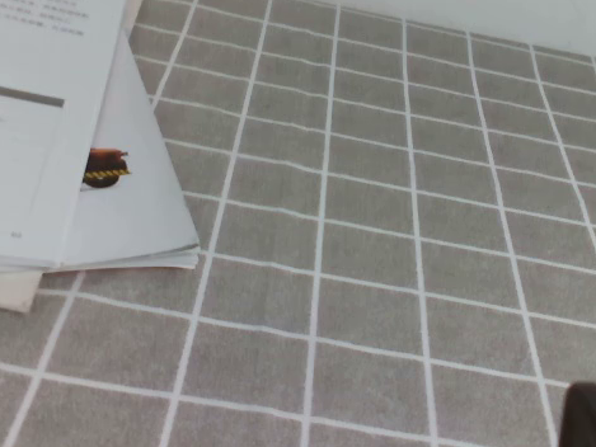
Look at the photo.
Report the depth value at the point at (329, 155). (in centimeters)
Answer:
42.8 cm from the camera.
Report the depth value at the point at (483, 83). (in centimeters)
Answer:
53.2 cm from the camera.
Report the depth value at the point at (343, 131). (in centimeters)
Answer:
45.0 cm from the camera.
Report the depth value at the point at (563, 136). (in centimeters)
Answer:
49.5 cm from the camera.
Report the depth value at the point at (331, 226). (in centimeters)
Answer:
37.9 cm from the camera.
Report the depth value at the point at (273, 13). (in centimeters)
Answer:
54.9 cm from the camera.
